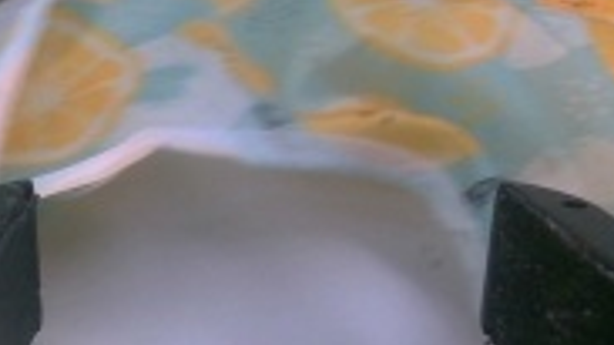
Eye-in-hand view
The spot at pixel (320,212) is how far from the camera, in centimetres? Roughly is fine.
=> 19 cm
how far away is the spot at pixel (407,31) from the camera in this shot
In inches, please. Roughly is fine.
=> 8 in
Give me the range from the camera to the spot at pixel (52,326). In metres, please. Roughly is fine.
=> 0.17 m
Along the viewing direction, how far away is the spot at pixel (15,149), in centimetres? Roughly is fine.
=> 17 cm
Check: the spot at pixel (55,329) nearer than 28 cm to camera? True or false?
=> true
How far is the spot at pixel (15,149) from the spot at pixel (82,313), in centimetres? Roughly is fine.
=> 4 cm
